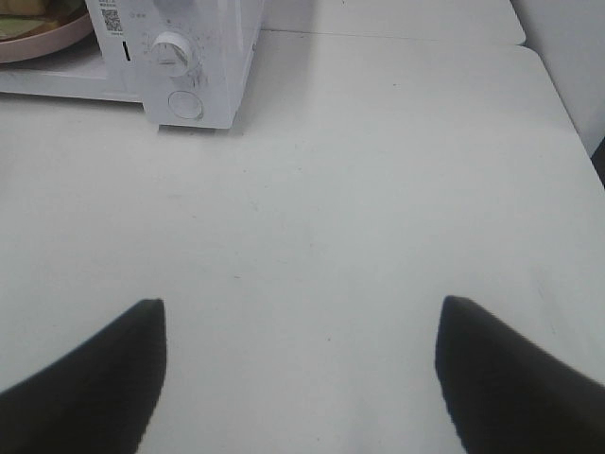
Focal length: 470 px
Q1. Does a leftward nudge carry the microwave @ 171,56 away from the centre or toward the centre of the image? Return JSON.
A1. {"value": "away from the centre"}

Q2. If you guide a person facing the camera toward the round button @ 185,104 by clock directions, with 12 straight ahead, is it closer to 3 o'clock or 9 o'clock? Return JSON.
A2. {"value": "3 o'clock"}

